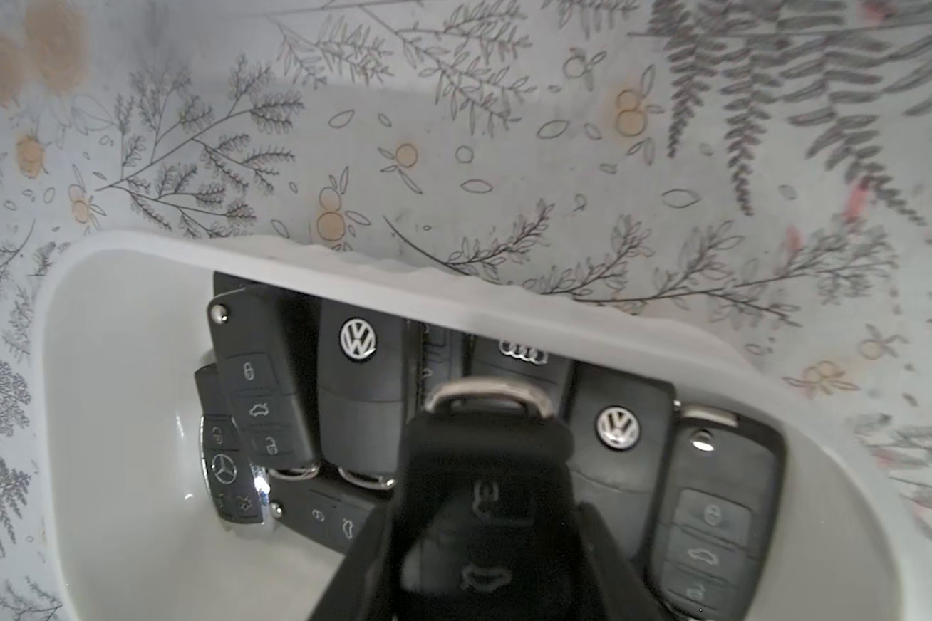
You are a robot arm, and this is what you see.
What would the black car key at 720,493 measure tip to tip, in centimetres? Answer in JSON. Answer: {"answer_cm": 6.6}
